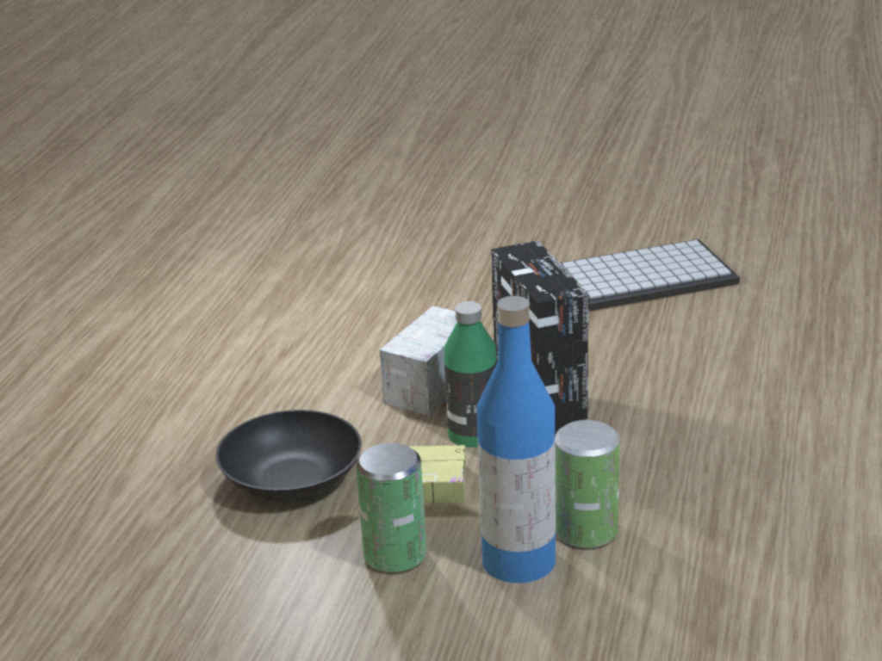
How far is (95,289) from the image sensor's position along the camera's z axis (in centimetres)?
215.5

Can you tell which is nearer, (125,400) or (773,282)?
(125,400)

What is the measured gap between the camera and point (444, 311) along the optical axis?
188.9cm

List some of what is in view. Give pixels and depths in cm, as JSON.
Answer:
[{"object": "can", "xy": [391, 507], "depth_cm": 150.7}]

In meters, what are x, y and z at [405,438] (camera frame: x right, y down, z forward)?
(-0.042, 0.127, 1.776)

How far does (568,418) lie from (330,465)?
0.277m

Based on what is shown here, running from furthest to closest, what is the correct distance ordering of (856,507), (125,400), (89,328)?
(89,328), (125,400), (856,507)

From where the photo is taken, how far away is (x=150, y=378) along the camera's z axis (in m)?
1.926

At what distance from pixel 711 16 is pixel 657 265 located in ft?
3.994

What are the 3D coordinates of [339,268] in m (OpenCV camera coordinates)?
(-0.147, -0.090, 2.183)

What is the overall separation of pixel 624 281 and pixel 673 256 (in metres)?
0.103

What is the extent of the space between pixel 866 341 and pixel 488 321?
1.606ft

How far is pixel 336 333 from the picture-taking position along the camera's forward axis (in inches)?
79.12

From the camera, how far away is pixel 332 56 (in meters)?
3.033

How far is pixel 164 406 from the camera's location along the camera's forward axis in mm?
1863

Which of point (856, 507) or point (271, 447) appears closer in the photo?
point (856, 507)

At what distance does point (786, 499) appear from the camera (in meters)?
1.636

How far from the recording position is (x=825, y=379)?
1852mm
